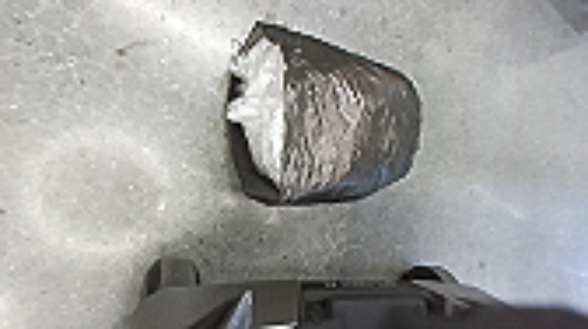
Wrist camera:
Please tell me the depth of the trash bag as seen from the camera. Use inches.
About 18.9in from the camera.
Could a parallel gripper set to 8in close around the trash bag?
No
